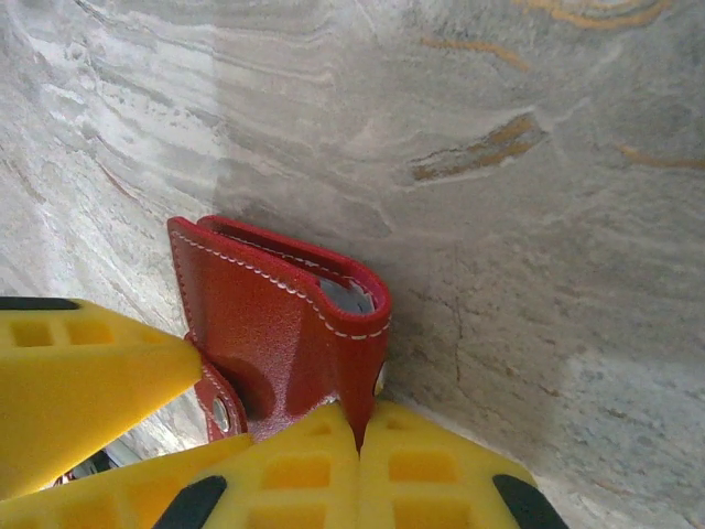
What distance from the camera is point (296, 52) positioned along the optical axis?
0.289ft

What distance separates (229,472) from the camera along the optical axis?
6.5 centimetres

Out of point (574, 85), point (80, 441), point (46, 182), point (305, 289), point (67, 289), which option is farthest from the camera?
point (67, 289)

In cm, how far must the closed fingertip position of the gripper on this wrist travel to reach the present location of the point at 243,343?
3.6

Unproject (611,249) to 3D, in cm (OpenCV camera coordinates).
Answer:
(3.9, -0.2, 6.5)

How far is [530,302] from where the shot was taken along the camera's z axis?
7.6cm

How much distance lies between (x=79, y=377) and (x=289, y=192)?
70mm

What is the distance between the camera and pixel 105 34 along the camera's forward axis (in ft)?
0.422

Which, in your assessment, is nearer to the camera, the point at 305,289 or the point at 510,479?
the point at 510,479

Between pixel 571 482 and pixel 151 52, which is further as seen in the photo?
pixel 151 52

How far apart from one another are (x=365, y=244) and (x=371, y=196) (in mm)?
11

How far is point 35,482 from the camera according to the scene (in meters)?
0.114

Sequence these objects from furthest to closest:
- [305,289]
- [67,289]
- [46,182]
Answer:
[67,289]
[46,182]
[305,289]

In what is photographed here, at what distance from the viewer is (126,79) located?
130 millimetres

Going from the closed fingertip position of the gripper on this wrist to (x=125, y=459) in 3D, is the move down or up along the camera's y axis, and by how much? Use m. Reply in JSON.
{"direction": "down", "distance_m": 0.102}

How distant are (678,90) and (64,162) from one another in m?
0.208

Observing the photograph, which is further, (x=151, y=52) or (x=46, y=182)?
(x=46, y=182)

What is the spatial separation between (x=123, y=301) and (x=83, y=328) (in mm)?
84

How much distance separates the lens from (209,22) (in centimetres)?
10.0

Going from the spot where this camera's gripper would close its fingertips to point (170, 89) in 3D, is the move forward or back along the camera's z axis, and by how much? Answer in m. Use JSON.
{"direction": "forward", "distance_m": 0.025}

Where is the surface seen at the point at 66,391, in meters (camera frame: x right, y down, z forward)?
(-0.072, 0.032, 0.107)

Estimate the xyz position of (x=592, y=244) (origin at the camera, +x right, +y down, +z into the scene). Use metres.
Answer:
(0.037, -0.003, 0.067)

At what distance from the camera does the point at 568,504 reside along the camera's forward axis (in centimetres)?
8.6

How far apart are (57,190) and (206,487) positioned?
0.190m

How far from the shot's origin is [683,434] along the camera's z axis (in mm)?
68

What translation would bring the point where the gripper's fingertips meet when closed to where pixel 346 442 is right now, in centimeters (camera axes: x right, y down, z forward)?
(-0.2, -0.5, -2.0)
